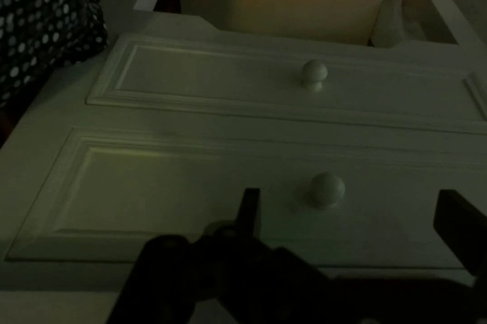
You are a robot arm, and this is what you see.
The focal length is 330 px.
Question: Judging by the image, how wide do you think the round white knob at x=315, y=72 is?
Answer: I'd say 0.7 in.

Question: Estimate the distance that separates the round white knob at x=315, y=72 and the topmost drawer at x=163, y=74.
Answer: Best guess: 4.3 in.

